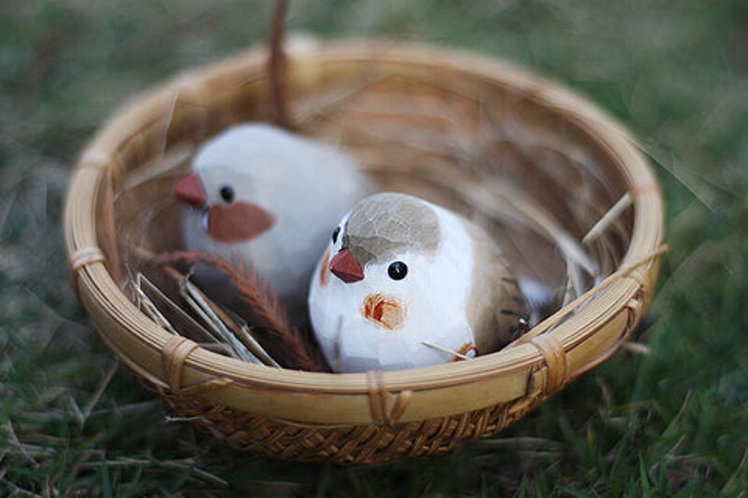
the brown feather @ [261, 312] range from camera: 0.300 m
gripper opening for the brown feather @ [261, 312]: 0.011 m
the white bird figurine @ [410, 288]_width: 0.046 m
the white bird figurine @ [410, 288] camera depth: 0.289 m
